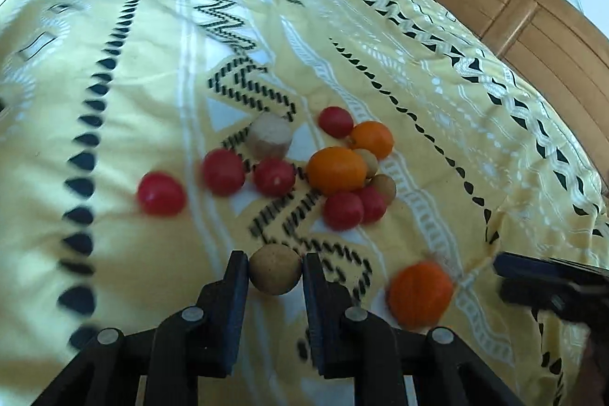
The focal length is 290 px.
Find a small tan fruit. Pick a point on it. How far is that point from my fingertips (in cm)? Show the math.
Where the fingertips would meet: at (277, 263), depth ≈ 13.1 cm
Small tan fruit: at (275, 265), depth ≈ 11.5 cm
Ahead = object depth - fingertip depth = 11.5 - 13.1 = -1.6 cm
Right of the fingertips ≈ -0.1 cm
Down from the fingertips ≈ -0.3 cm
Total distance = √(ahead² + right² + down²) = √((-1.6)² + (-0.1)² + (-0.3)²) = 1.6 cm
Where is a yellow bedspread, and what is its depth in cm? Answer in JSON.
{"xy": [115, 83], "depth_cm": 18.4}
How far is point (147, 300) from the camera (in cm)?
10.9
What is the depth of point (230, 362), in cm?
6.7
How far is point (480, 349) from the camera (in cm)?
14.2
